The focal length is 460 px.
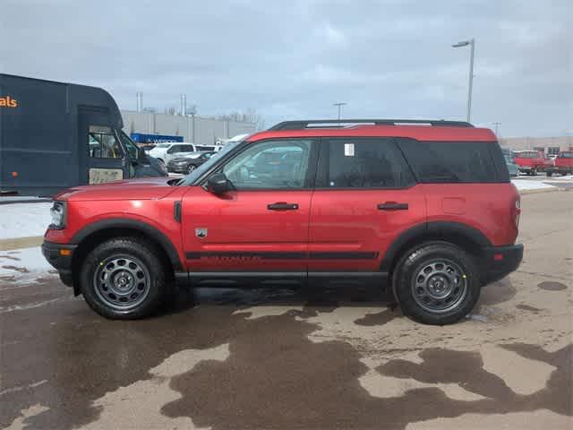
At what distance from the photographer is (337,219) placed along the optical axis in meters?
4.26

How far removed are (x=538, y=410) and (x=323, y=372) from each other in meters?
1.40

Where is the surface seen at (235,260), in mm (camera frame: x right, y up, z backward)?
(-479, -421, -4328)

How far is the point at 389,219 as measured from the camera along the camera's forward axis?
4281 mm

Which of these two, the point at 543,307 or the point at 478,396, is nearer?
the point at 478,396

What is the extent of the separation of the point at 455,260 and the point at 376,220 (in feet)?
2.72

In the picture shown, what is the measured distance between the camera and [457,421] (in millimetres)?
2789

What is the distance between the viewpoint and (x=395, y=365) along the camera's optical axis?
11.6 ft

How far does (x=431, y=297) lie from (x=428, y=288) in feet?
0.32

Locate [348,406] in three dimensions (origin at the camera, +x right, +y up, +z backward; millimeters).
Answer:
(396, -1216, -2957)

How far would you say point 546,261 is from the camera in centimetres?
716

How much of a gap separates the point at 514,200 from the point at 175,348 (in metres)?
3.32

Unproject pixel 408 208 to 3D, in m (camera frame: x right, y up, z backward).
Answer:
(1.13, 0.06, -4.29)

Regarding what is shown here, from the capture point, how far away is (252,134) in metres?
4.51

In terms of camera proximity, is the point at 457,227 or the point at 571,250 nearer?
the point at 457,227

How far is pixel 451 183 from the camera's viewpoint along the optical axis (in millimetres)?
4359

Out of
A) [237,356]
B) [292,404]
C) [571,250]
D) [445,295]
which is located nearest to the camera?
[292,404]

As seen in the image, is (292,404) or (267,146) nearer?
(292,404)

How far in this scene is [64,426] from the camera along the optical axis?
2.72m

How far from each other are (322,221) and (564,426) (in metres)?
2.33

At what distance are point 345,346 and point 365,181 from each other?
4.96 ft

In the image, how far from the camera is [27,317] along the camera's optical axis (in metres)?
4.57

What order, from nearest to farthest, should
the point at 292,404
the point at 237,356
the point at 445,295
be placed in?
the point at 292,404 < the point at 237,356 < the point at 445,295
